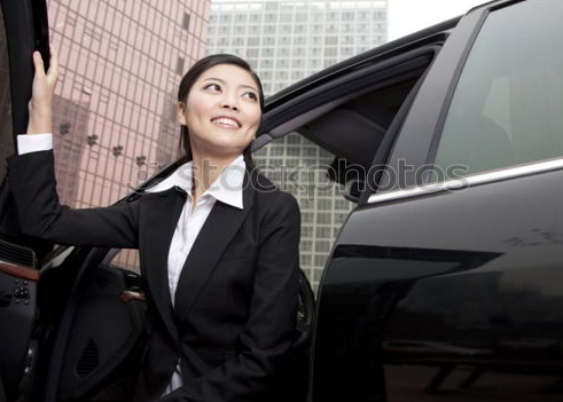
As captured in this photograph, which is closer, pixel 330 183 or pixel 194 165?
pixel 194 165

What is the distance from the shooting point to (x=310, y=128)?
2128mm

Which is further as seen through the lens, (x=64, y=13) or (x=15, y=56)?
(x=64, y=13)

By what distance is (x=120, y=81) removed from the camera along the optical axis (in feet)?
149

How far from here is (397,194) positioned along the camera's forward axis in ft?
3.90

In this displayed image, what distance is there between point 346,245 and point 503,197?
1.08 ft

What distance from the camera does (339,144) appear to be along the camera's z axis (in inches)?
87.0

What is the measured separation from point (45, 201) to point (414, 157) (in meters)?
1.01

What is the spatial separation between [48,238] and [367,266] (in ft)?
3.14

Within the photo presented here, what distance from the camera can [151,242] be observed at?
1.55m

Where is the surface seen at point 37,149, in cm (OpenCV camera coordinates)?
(-68, -14, 159)

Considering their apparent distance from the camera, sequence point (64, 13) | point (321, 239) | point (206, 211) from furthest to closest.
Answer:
point (321, 239) > point (64, 13) > point (206, 211)

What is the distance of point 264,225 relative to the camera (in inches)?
57.8

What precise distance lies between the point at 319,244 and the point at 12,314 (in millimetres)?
70871

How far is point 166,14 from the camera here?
48437 mm

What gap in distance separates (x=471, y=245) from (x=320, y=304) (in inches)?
12.9

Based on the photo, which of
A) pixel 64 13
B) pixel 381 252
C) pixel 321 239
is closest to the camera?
pixel 381 252

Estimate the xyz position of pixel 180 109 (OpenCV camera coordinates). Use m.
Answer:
(-0.30, -0.28, 1.70)

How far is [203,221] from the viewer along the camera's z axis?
1.54 m

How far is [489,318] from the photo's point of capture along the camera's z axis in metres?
0.87

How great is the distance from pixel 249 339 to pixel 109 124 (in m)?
44.6

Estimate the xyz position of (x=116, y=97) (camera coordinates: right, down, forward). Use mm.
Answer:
(-12890, -8082, 44443)

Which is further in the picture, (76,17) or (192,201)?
(76,17)
